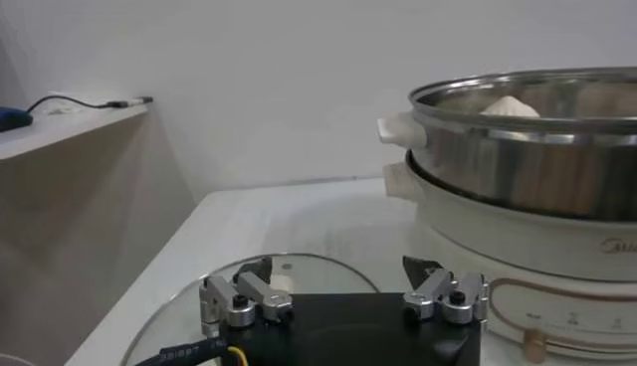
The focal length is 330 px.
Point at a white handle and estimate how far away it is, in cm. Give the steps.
Pixel: (401, 132)
Edge pixels: (378, 130), (424, 130)
Span in the image = 424 - 378 = 46 px
Real span: about 4.7 cm
Depth = focal length * real span / span in the image = 330 * 4.7 / 46 = 33.7 cm
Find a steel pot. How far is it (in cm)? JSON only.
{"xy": [549, 164], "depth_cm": 22.8}
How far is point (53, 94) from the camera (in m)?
0.678
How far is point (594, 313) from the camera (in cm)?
25.4
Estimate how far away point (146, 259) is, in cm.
82.8
